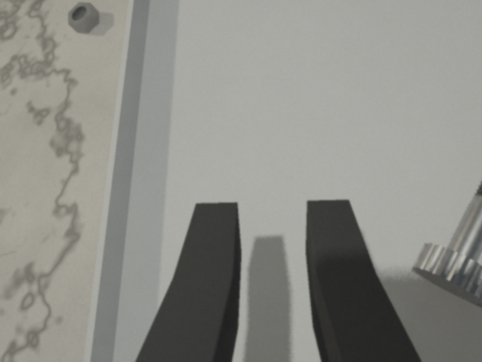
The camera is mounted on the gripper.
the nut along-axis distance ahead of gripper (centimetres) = 15
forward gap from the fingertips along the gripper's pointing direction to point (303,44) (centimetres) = 10
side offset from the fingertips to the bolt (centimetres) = right: 5
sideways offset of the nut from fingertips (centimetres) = left: 9
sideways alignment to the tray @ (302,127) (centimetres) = right: 1
